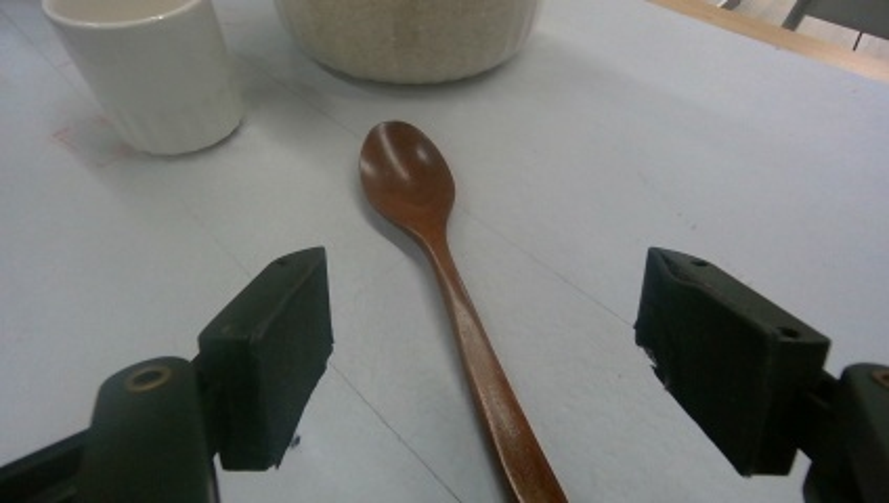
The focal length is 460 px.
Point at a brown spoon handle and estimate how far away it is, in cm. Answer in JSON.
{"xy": [529, 474], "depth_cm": 14.0}
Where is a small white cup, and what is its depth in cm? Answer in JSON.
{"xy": [143, 45], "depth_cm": 18.5}
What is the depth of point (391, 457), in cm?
14.5
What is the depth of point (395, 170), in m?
0.205
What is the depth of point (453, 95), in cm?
27.5
